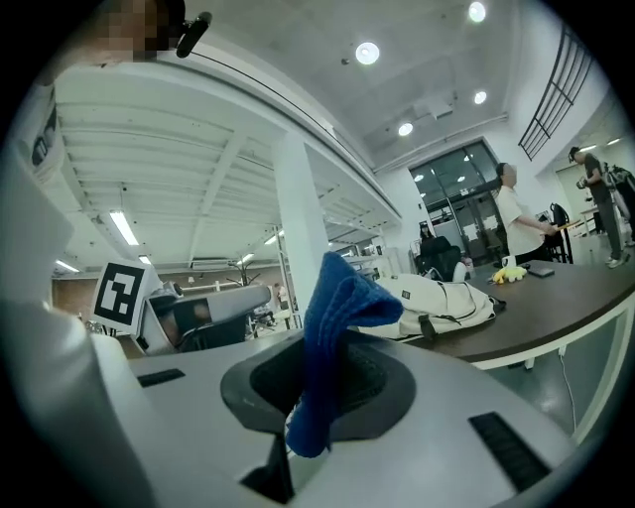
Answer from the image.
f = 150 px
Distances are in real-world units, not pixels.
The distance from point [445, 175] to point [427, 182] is 0.80 m.
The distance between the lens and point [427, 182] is 4.84 m.
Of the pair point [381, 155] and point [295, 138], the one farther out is point [381, 155].
